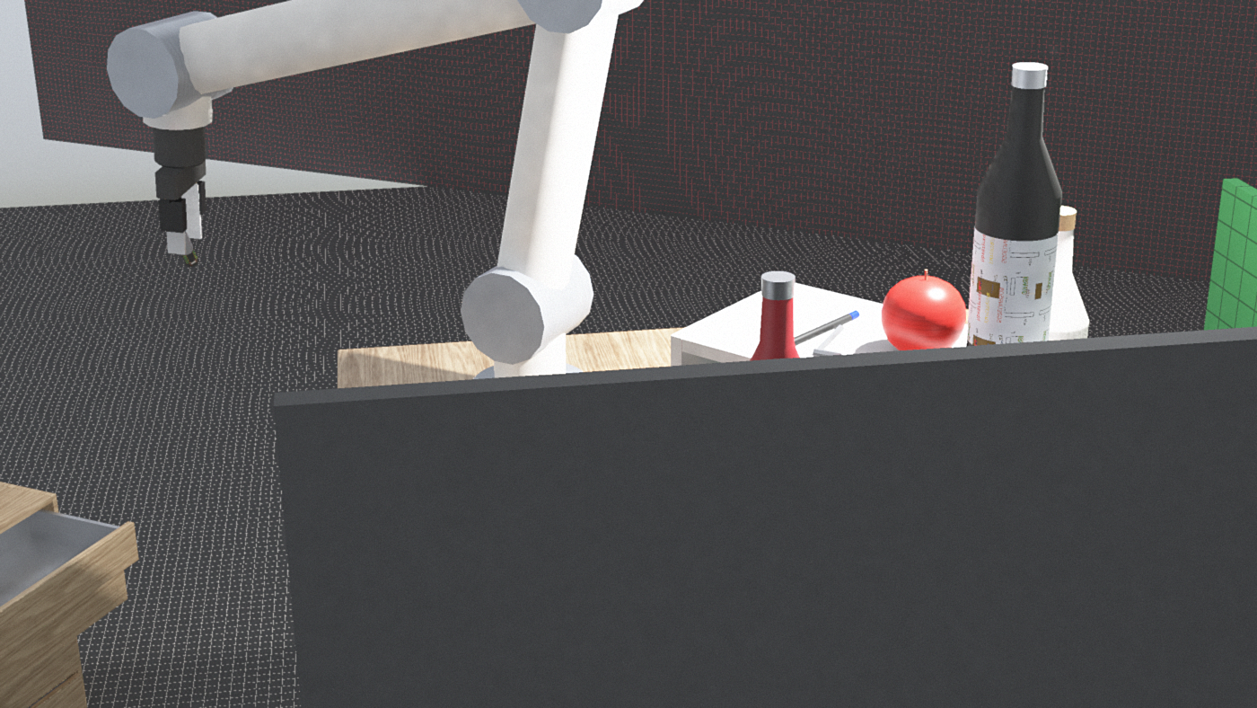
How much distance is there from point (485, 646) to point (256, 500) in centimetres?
287.4

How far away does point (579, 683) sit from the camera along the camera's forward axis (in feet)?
3.541

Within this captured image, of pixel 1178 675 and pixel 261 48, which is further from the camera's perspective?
pixel 261 48

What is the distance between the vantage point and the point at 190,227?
218.2cm

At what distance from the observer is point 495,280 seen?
1.896m

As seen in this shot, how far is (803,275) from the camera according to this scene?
521.3cm

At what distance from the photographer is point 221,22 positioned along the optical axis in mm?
1990

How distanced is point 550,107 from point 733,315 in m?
0.293

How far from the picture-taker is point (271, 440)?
412.7 cm

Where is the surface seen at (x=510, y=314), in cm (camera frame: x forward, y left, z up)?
(190.2, 13.1, 4.4)

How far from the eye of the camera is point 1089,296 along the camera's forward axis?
502.9 cm

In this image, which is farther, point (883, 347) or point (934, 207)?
point (934, 207)

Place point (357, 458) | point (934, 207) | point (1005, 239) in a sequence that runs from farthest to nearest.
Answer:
1. point (934, 207)
2. point (1005, 239)
3. point (357, 458)

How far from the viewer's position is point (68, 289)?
513.4 centimetres

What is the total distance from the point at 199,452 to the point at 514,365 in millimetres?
2312

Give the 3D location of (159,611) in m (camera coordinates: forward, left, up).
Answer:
(3.386, 0.929, -0.509)

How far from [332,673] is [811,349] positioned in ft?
2.556
